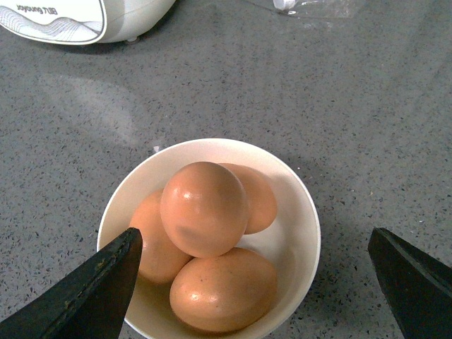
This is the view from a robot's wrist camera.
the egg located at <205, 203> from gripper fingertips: 2.7 centimeters
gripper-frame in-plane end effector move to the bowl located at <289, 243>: right: 3.0 centimeters, down: 5.0 centimeters
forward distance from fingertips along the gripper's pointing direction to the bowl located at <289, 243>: 4.8 centimeters
